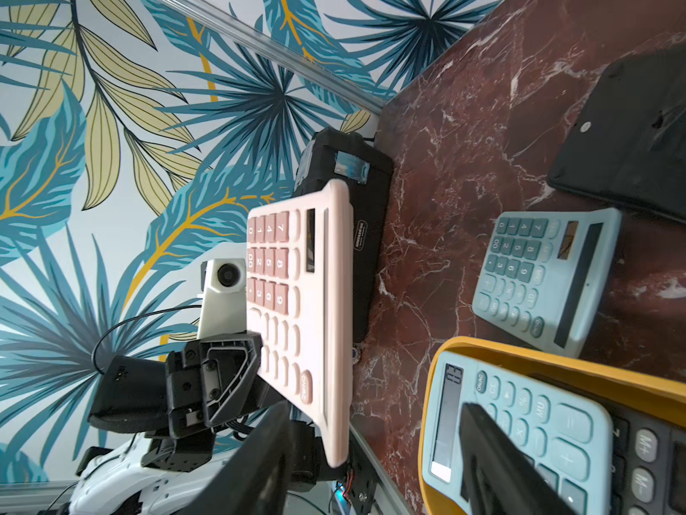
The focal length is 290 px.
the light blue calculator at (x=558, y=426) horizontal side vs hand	right
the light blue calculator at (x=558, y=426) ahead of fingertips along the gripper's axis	6.9 cm
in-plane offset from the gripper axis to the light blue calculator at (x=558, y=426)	right: 12.9 cm, down: 10.4 cm
